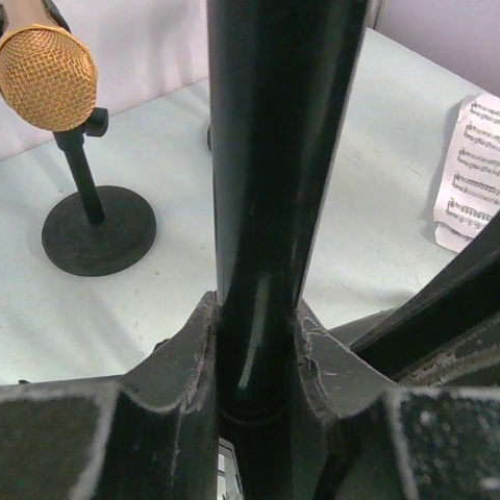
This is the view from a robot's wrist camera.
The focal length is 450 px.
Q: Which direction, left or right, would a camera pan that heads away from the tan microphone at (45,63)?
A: right
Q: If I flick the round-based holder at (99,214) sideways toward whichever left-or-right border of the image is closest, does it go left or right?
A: left
